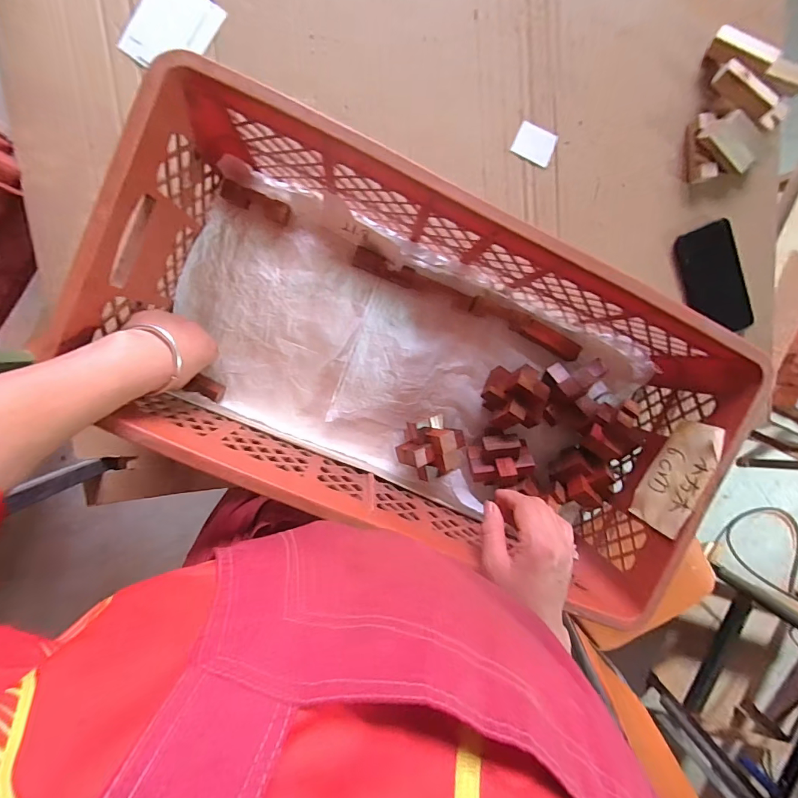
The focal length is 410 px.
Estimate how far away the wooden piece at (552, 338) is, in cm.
54.6
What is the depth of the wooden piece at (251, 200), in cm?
49.9
